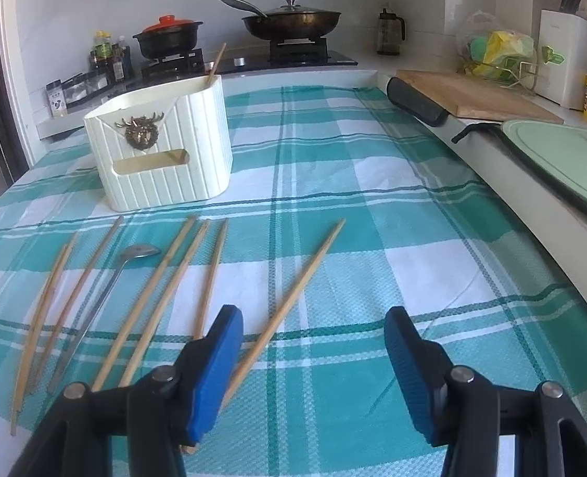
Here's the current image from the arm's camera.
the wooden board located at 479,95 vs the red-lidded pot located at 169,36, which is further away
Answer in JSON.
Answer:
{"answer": "red-lidded pot"}
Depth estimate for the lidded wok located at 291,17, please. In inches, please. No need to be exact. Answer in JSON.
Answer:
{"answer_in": 30}
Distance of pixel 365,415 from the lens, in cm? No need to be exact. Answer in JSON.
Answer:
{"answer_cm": 16}
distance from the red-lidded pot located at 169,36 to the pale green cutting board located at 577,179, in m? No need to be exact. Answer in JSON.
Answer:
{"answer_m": 1.09}
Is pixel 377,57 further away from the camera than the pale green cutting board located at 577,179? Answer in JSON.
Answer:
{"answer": true}
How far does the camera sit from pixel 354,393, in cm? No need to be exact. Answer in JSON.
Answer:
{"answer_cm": 17}
